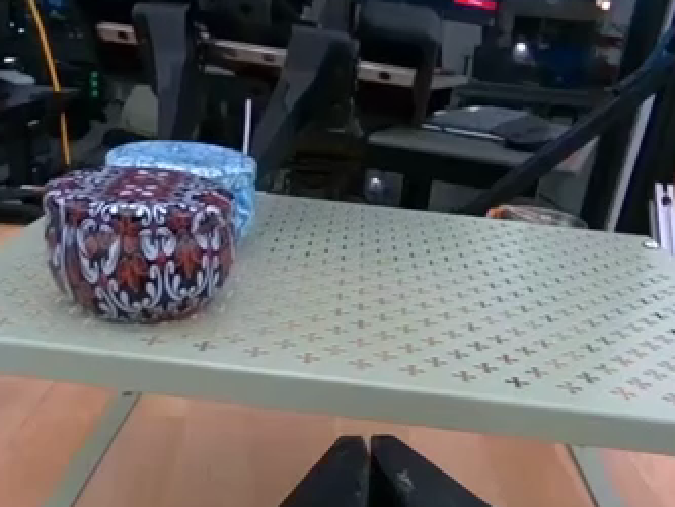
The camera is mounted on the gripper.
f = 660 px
[request] So if the blue holder seen at 217,161 were to go to where the purple patterned holder seen at 140,222 is, what's that move in the camera's left/right, up/down and forward/back?
[reply] left 0.5 inches, down 1.5 inches, back 2.9 inches
[request] Based on the image, is the purple patterned holder seen at 140,222 more than 2.7 inches across?
[reply] no
